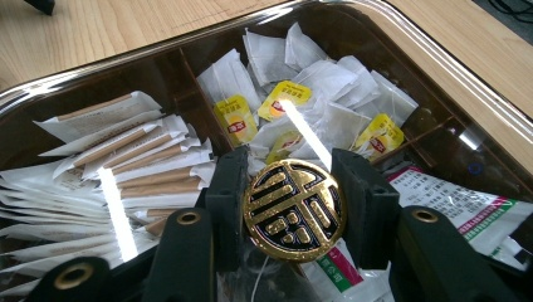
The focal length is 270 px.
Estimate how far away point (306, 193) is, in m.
0.09
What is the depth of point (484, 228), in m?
0.14
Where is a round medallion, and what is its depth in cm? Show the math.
Position in the image: (293, 204)
Edges: (294, 160), (294, 259)
Size in the image = 259 - 160 = 99 px
Actual size ~ 3.2 cm
Distance from the camera = focal length * actual size / size in the image = 270 * 3.2 / 99 = 8.7 cm
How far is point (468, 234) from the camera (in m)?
0.14
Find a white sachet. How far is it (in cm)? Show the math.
Position in the image: (78, 123)
Edges: (95, 106), (102, 129)
Size in the image = sqrt((102 - 95)**2 + (129 - 106)**2) = 24 px
Actual size ~ 1.4 cm
Distance from the camera = focal length * actual size / size in the image = 270 * 1.4 / 24 = 15.8 cm
